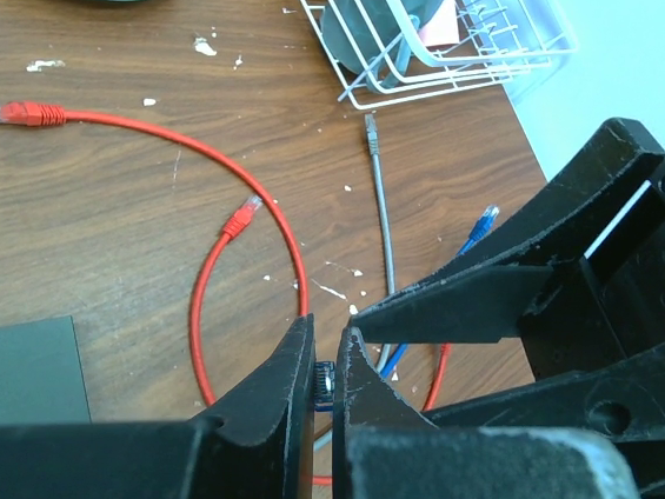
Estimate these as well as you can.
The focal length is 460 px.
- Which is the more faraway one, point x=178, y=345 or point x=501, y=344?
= point x=501, y=344
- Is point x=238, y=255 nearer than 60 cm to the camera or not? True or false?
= true
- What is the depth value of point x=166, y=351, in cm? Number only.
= 30.8
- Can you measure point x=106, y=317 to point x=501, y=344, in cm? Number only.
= 39.3
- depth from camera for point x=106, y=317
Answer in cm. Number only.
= 29.5
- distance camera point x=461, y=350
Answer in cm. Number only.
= 46.0
